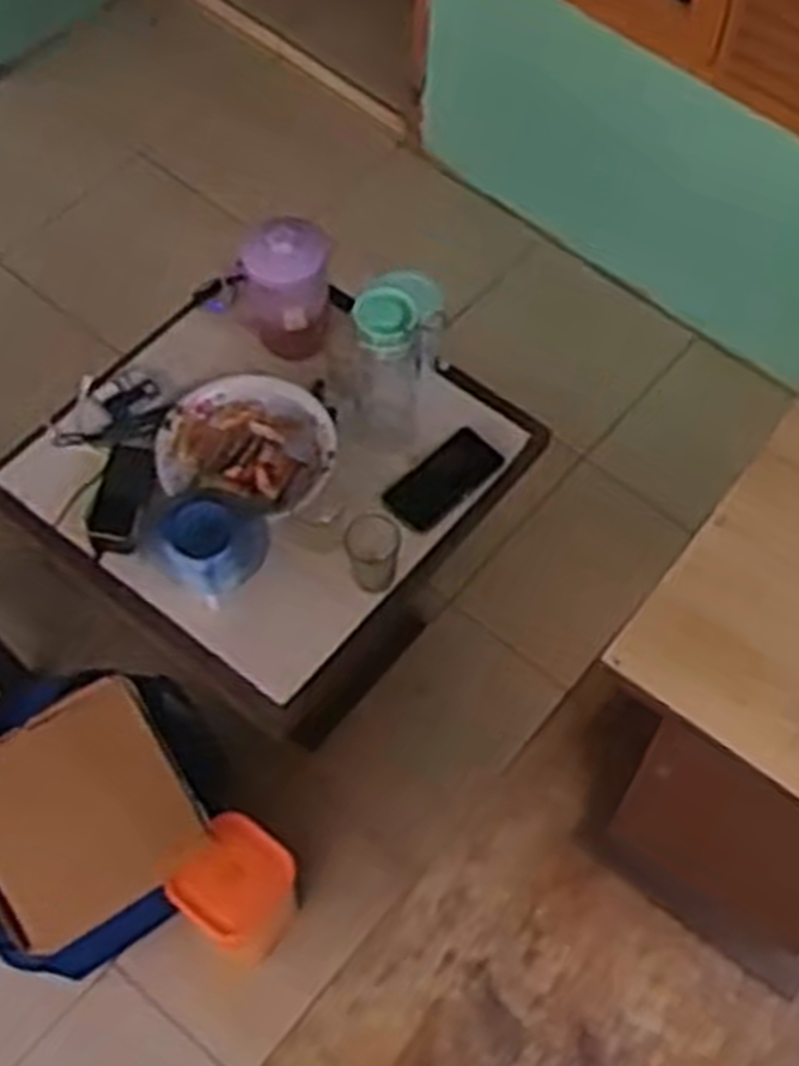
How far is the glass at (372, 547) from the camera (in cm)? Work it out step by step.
Edges: (372, 511), (372, 593)
Actual size ~ 10.2 cm
Size in pixels = 593 - 511 = 82 px
Focal length ~ 1260 px
Distance from the camera = focal length * actual size / size in pixels = 1260 * 10.2 / 82 = 156.7 cm
